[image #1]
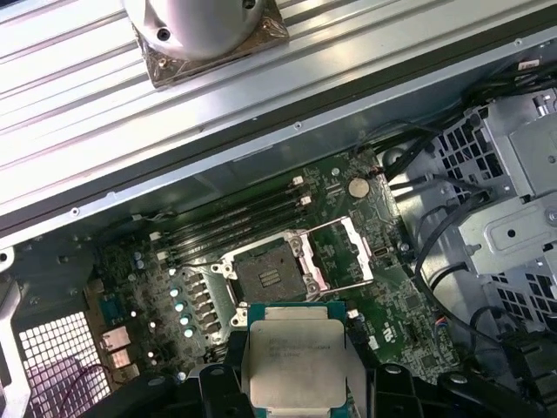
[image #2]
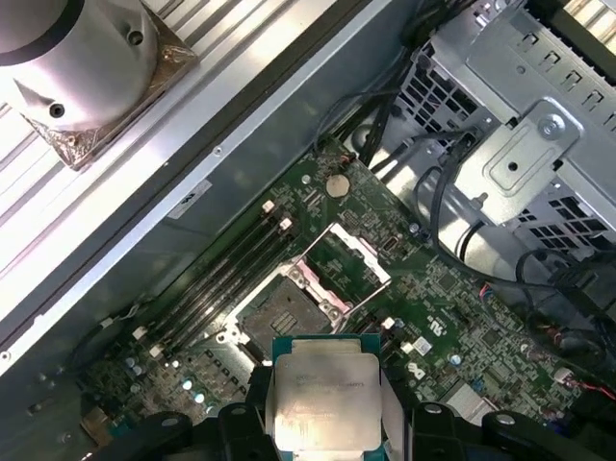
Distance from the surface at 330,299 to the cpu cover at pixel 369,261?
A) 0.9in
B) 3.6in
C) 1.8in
C
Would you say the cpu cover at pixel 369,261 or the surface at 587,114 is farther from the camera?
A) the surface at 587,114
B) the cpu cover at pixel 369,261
B
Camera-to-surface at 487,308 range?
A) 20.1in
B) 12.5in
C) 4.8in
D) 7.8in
B
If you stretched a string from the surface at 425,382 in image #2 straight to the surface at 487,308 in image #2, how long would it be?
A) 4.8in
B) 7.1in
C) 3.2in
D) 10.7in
C
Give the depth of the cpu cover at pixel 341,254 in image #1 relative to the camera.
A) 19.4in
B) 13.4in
B
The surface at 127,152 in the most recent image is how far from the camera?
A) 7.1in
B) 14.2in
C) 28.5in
B
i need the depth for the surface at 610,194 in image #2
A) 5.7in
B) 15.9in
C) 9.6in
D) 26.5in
C
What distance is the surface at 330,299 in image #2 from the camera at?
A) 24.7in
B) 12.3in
B
